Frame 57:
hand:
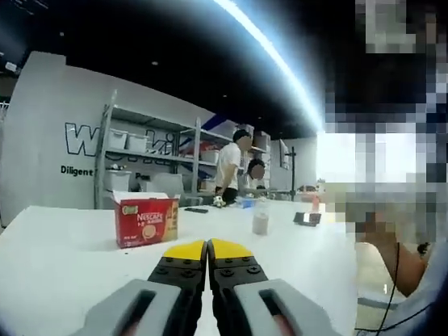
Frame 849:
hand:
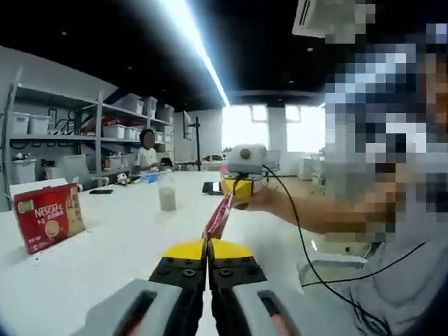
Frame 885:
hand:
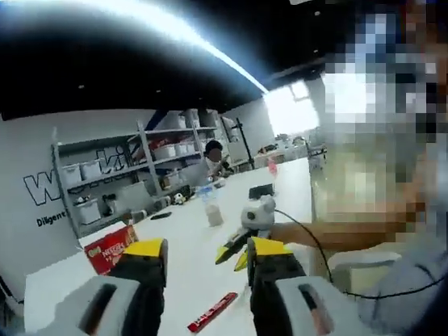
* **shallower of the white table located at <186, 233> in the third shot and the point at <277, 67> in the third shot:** white table located at <186, 233> in the third shot
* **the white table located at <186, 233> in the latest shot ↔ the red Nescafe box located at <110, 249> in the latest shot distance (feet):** 1.3
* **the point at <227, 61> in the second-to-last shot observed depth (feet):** 9.5
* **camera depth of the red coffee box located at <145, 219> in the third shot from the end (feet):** 1.7
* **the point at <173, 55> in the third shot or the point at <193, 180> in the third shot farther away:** point at <193, 180> in the third shot
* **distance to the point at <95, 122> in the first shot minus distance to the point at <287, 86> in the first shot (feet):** -2.8
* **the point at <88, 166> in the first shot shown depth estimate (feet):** 6.3
